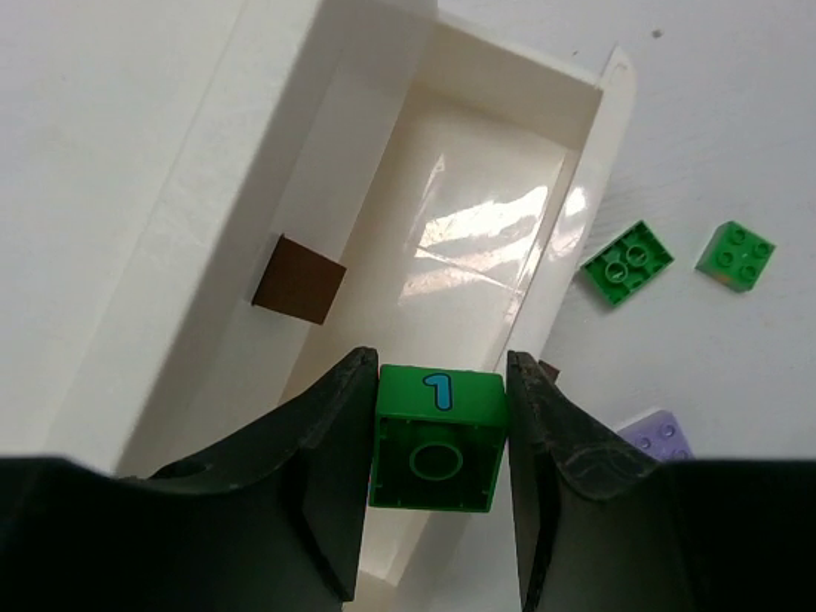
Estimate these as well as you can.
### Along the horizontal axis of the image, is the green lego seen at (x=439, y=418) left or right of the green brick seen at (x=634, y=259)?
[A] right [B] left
[B] left

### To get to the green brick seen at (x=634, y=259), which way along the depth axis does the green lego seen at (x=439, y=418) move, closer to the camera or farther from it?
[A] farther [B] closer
[A] farther

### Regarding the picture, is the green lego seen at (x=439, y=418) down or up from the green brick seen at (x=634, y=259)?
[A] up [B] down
[B] down

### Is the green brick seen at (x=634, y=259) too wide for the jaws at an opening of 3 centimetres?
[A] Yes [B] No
[A] Yes

